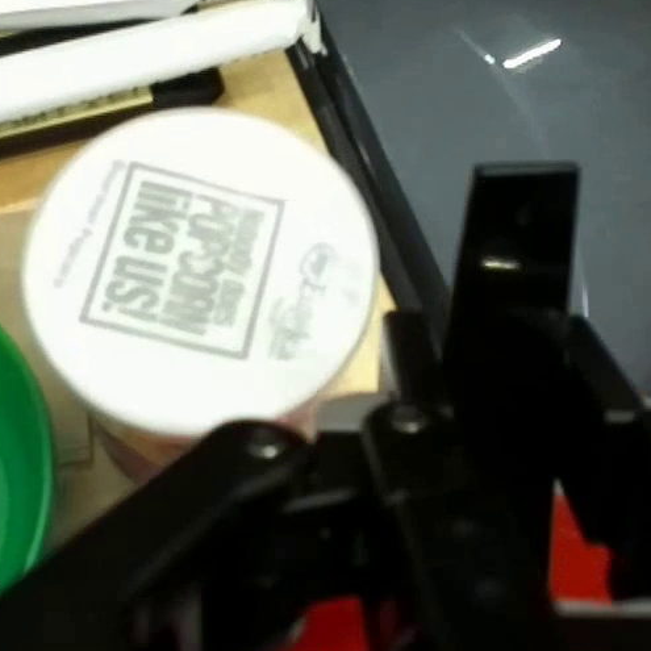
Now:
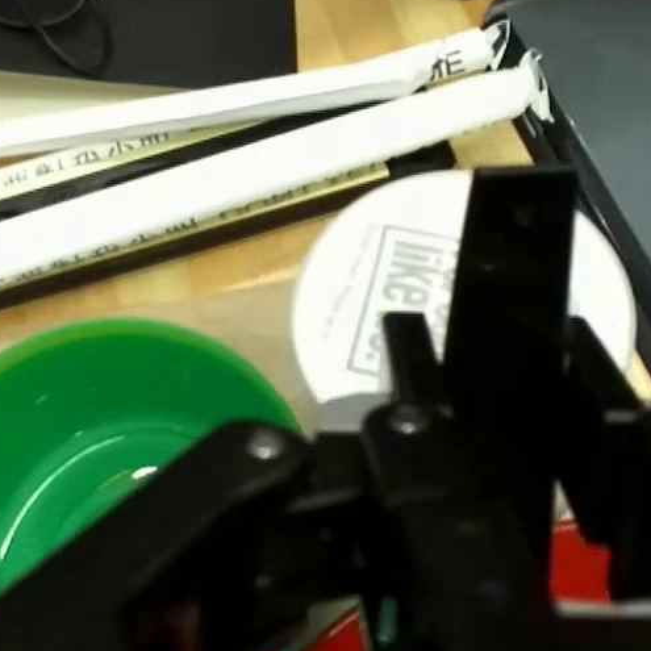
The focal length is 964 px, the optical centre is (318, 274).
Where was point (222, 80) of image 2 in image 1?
out of view
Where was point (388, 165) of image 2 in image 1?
[152, 90]
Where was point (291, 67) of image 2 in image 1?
out of view
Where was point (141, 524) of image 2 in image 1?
on the gripper
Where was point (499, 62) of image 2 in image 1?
out of view
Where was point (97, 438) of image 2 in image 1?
out of view
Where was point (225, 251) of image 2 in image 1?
out of view
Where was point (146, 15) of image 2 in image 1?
out of view
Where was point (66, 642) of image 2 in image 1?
on the gripper
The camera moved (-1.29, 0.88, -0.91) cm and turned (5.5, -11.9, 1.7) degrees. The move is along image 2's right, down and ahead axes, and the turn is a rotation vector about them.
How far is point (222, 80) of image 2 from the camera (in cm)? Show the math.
In image 1: out of view, so can't triangulate
Estimated depth ≈ 36.9 cm
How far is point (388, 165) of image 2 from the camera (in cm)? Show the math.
In image 1: (152, 90)
Lens distortion: small
With the camera's turn undone = (152, 90) rotated by (-5.5, 11.9, -1.7) degrees = (351, 189)
Parallax in x = 351 - 388 = -37 px
Pixels from centre = 351 - 318 = 33 px
Depth = (focal length × move right - pixels from centre × move ahead) / parallax = (964 × (-1.29) - 33 × (-0.91)) / (-37) = (-1243.56 - (-30.03)) / (-37) = -1213.53 / (-37) = 32.8 cm
